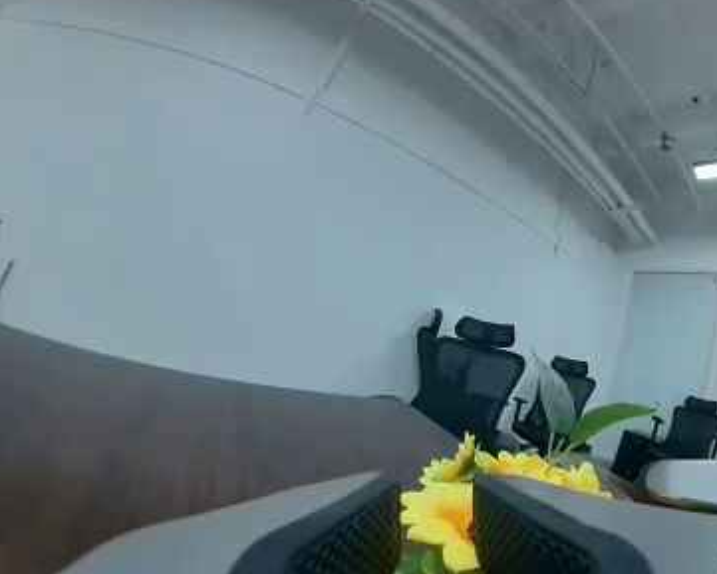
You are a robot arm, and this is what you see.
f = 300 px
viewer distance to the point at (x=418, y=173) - 2.00 m
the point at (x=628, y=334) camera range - 2.43 m
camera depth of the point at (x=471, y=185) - 2.14 m
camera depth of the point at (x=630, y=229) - 2.33 m
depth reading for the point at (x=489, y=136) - 2.20 m
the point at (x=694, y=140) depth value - 1.62 m
